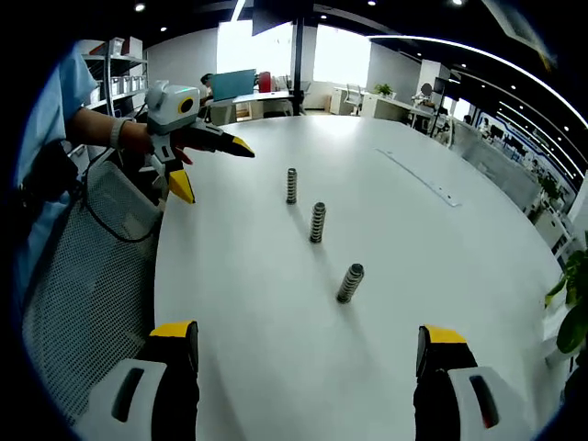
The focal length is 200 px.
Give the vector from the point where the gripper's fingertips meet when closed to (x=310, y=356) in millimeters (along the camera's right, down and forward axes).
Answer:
(4, 54, 34)

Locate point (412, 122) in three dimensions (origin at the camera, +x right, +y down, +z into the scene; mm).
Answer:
(2088, -2098, 2808)

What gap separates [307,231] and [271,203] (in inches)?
3.32

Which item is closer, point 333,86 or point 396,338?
point 396,338

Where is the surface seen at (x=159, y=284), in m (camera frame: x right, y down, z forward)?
(-0.182, 0.065, 0.194)

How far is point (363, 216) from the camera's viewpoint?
302 mm

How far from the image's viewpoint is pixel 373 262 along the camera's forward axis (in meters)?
0.24

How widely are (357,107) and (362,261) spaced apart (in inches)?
164.59

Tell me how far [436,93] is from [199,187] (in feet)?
13.32

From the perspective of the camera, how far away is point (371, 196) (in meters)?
0.34

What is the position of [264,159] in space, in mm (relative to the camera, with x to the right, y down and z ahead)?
(-89, -174, 428)

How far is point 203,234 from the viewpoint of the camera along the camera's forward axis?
0.26m

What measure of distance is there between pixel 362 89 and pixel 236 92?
3346mm

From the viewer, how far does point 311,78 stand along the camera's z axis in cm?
332.2

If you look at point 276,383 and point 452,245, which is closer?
point 276,383

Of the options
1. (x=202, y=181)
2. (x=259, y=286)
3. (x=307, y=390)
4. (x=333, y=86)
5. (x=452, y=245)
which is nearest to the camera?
(x=307, y=390)

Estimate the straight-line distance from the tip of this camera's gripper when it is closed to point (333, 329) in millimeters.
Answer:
70

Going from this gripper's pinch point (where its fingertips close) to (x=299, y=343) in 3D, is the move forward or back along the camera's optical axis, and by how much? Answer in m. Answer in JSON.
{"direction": "forward", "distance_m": 0.042}

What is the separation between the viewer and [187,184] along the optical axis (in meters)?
0.20

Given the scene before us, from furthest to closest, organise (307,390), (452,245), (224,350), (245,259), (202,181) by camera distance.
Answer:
(202,181) → (452,245) → (245,259) → (224,350) → (307,390)

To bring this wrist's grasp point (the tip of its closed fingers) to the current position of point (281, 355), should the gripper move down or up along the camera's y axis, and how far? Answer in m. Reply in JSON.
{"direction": "down", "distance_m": 0.053}

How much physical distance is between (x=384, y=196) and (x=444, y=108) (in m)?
3.93

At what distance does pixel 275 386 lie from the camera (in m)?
0.14

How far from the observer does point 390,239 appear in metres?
0.27

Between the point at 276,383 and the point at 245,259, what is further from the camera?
the point at 245,259

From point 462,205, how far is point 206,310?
1.842 feet

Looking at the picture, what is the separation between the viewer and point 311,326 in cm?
18.1
